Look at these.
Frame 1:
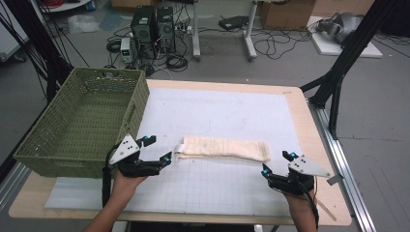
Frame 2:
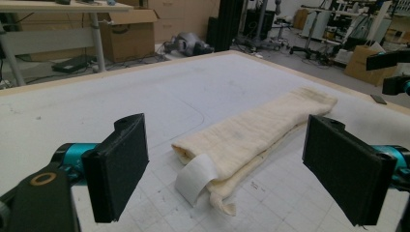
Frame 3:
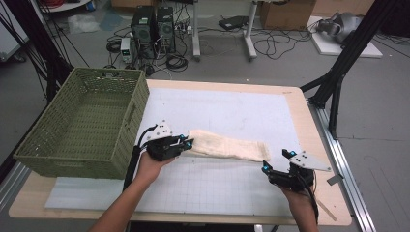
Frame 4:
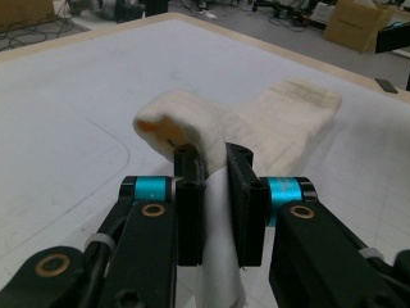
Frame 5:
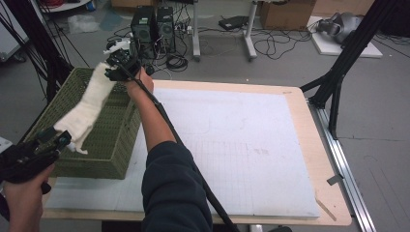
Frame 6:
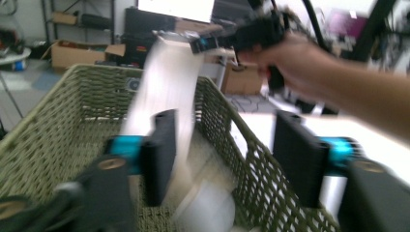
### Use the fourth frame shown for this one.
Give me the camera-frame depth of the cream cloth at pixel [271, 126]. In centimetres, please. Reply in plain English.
The picture puts the cream cloth at pixel [271, 126] at a depth of 25.8 cm.

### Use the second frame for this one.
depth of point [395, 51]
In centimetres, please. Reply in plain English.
From where the picture was taken, point [395, 51] is about 32.3 cm away.

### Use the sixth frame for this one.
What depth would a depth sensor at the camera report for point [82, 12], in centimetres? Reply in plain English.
The estimated depth of point [82, 12] from the camera is 262.8 cm.

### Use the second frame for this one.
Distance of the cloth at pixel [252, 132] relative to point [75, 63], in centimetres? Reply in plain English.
The direct distance between point [75, 63] and the cloth at pixel [252, 132] works out to 225.8 cm.

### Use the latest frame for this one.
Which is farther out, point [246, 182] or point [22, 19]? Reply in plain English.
When point [246, 182] and point [22, 19] are compared by camera distance, the farther is point [22, 19].

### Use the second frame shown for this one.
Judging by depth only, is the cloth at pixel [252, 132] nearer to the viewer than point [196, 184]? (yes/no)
no

